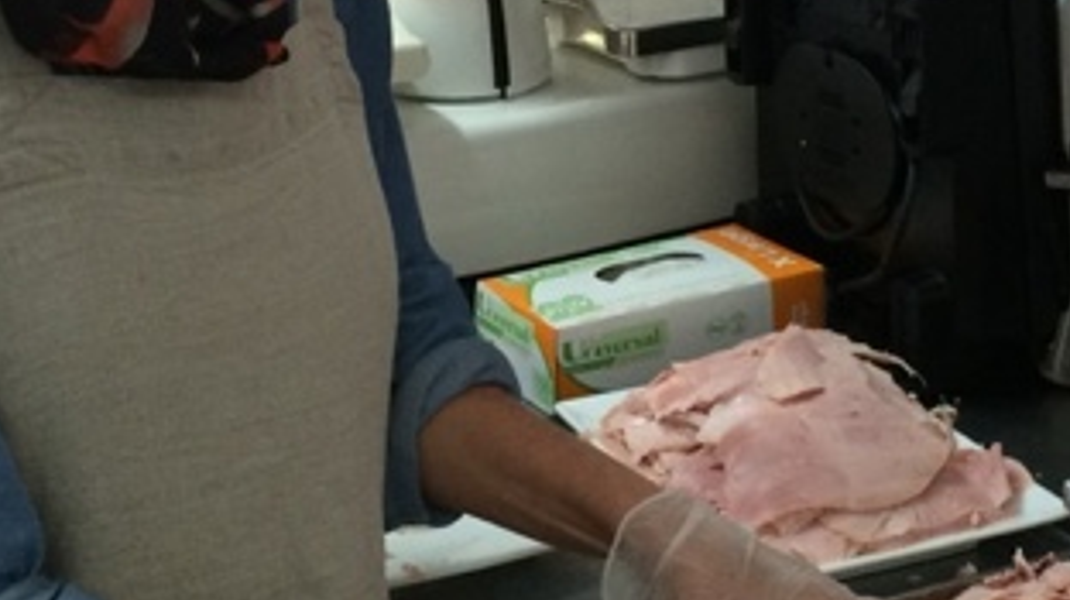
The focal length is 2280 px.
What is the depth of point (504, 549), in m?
1.33
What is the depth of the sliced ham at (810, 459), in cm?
136.7
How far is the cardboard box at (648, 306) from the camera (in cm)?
157.9
